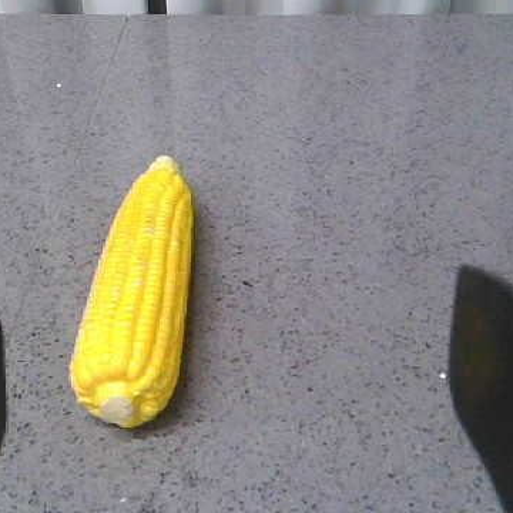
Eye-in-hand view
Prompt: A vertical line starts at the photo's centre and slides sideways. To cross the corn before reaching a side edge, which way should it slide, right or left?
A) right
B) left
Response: B

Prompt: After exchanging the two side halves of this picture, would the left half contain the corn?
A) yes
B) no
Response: B

